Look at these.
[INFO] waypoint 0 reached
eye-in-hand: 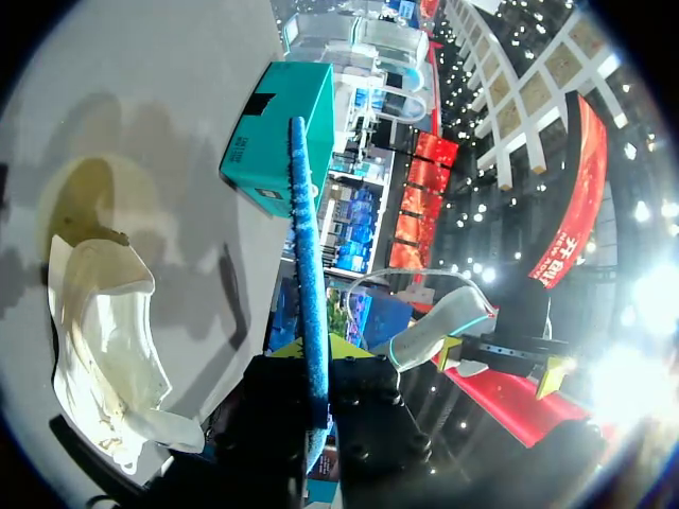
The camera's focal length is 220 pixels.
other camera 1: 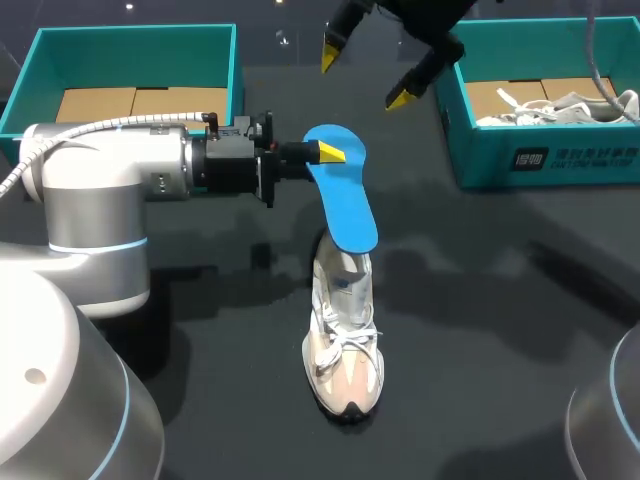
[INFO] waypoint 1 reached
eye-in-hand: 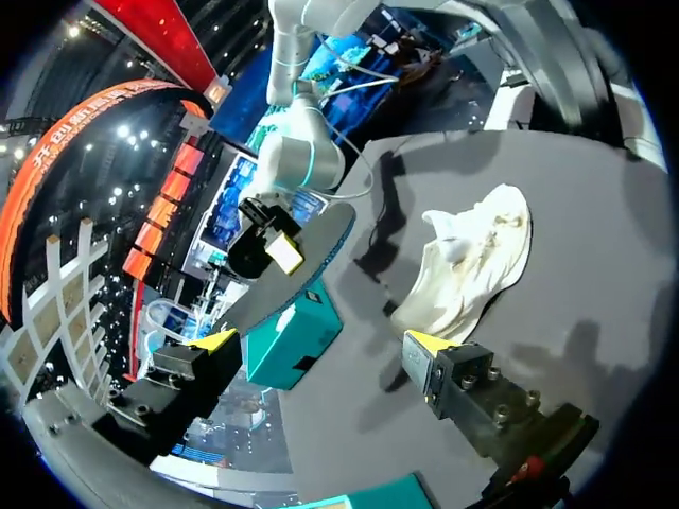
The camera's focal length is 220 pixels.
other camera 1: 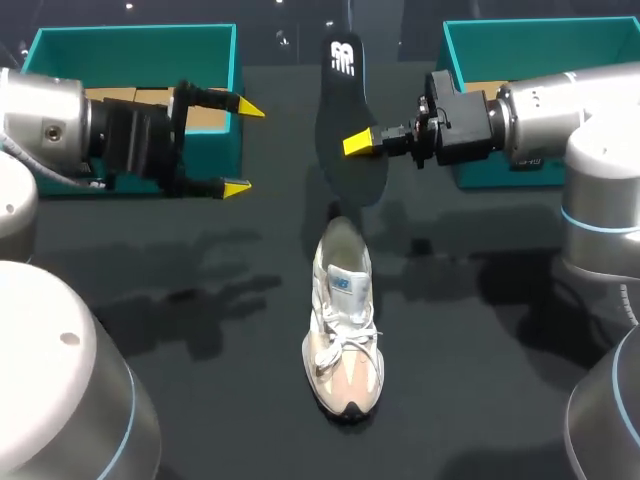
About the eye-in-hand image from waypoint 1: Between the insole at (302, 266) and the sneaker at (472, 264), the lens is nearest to the insole.
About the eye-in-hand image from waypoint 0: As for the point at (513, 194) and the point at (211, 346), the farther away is the point at (513, 194).
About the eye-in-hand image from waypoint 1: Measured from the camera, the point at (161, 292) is 18 feet away.
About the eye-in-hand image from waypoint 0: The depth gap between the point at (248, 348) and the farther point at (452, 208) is 18 feet.
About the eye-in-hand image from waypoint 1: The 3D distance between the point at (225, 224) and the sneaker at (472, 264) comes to 22 feet.
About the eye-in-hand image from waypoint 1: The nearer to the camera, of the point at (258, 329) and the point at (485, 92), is the point at (258, 329).
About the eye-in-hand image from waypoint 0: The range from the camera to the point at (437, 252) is 22 feet.
